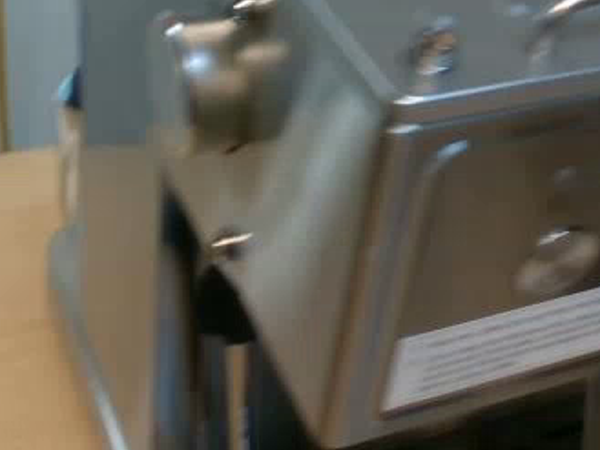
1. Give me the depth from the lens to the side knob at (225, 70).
I'd say 266 millimetres.
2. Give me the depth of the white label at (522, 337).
I'd say 256 millimetres.
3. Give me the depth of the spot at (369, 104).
I'd say 206 millimetres.
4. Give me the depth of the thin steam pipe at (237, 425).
I'd say 387 millimetres.
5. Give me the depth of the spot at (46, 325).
I'd say 573 millimetres.
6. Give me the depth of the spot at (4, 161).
I'd say 669 millimetres.
